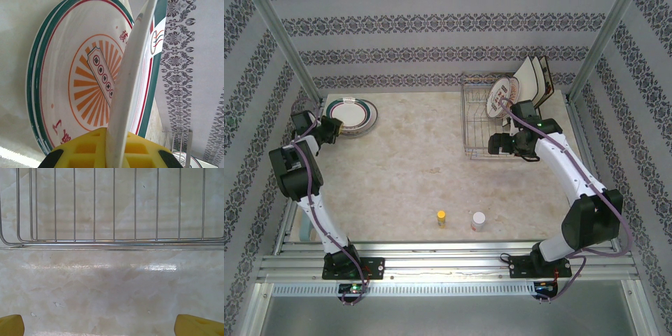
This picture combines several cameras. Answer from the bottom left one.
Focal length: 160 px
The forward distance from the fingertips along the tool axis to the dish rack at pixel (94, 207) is 19.9 cm.
